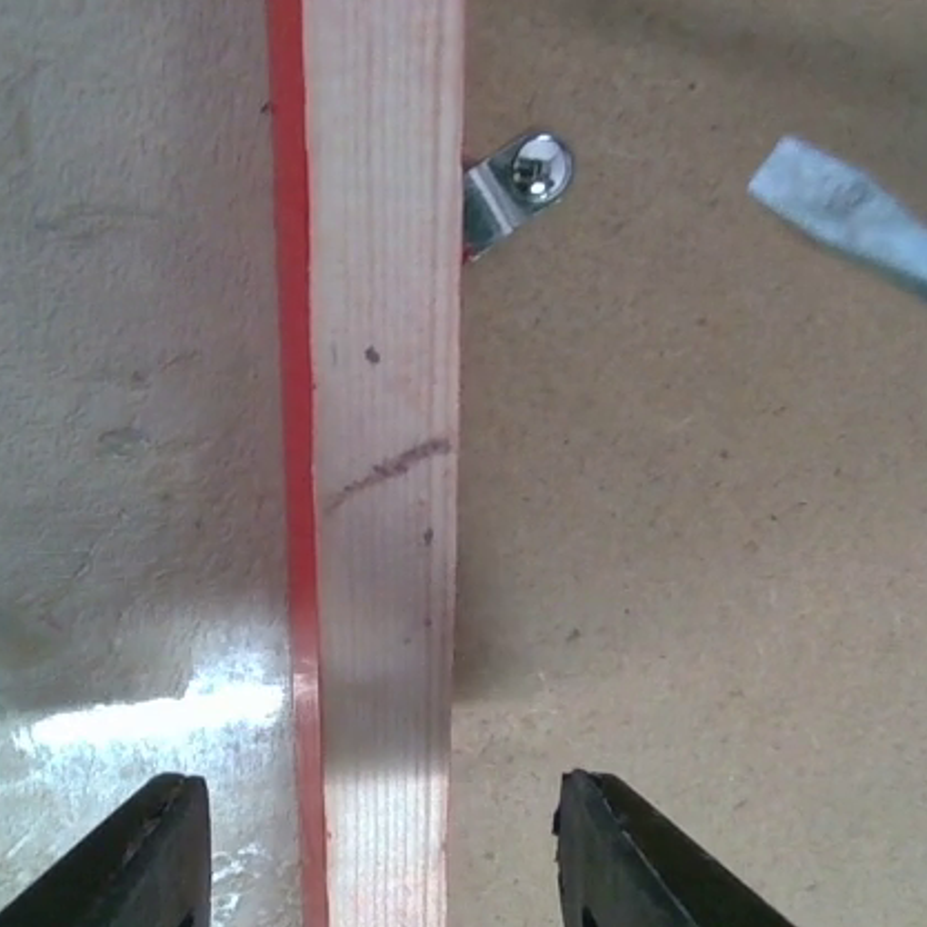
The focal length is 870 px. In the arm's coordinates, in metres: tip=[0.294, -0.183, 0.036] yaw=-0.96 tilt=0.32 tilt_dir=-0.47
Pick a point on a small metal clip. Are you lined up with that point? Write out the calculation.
Small metal clip: pixel (527, 174)
Spot straight below the gripper: (375, 800)
Gap right in the picture ≈ 0.020 m
Gap up in the picture ≈ 0.068 m
Picture right, in the arm's axes = (cos(yaw), sin(yaw)) = (cos(-0.96), sin(-0.96)) = (0.574, -0.819)
Picture up, in the arm's axes = (-sin(yaw), cos(yaw)) = (0.819, 0.574)
Move = gap right × picture right + gap up × picture up = 0.020 × (0.574, -0.819) + 0.068 × (0.819, 0.574) = (0.067, 0.023) m
Goal = tip + move = (0.294, -0.183) + (0.067, 0.023) = (0.361, -0.160) m
Length of the move = √(0.067² + 0.023²) = 0.071 m
Lined up (within 0.02 m)? 0.071 ≥ 0.02, so no
